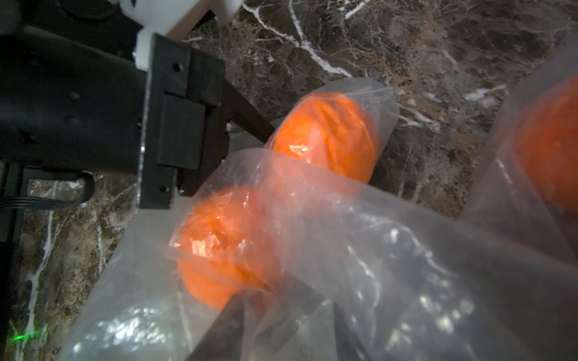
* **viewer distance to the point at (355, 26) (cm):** 21.1
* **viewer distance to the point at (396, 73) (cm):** 18.1
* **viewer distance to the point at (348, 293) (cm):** 11.8
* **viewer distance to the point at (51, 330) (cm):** 18.3
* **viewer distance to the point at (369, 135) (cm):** 11.9
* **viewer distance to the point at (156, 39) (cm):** 7.3
